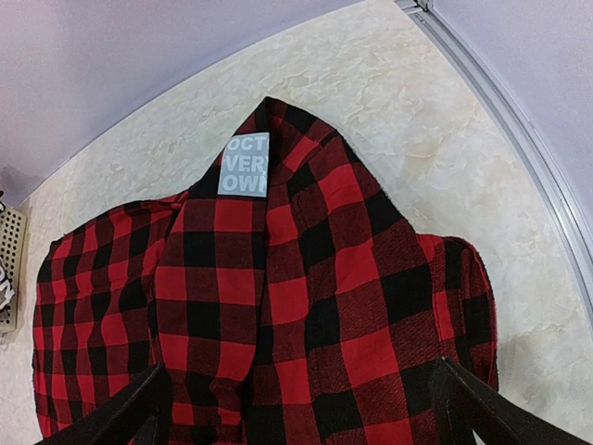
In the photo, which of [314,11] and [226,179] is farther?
[314,11]

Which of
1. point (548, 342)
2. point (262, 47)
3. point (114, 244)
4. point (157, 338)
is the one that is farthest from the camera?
point (262, 47)

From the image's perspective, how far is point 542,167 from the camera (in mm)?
272

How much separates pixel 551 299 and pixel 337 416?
20.7cm

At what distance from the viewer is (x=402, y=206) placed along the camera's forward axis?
0.283 metres

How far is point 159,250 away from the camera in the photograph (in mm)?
346

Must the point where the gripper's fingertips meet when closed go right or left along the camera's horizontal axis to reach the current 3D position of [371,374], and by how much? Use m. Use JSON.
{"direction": "right", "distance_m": 0.055}

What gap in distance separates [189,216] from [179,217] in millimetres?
15

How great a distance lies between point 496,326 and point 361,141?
22.1 centimetres

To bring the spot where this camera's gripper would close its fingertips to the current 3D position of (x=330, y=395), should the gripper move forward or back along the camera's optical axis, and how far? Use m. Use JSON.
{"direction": "forward", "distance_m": 0.129}

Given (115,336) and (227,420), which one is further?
(115,336)

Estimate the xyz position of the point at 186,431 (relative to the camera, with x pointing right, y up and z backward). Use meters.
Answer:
(-0.114, -0.215, -0.260)

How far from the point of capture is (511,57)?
0.282 metres

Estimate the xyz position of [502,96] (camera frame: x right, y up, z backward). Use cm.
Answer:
(25.5, 15.5, -31.6)

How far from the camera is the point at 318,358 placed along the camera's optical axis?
9.33 inches

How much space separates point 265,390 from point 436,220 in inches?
8.63

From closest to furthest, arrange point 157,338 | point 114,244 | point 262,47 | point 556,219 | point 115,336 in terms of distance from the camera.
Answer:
point 556,219 < point 157,338 < point 115,336 < point 114,244 < point 262,47

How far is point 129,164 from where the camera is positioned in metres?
0.449

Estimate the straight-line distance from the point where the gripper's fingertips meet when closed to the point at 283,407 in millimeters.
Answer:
193

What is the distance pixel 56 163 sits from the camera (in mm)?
565

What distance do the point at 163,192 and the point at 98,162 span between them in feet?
0.709

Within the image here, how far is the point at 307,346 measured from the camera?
9.74 inches

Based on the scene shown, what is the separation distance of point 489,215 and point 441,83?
0.538 feet

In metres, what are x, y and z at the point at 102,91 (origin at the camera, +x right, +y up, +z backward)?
(-0.353, 0.234, -0.461)

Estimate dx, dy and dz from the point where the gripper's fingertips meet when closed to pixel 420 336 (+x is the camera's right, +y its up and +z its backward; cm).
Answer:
(9.2, -3.5, -12.5)

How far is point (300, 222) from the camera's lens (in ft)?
1.003

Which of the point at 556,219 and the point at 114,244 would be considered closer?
the point at 556,219
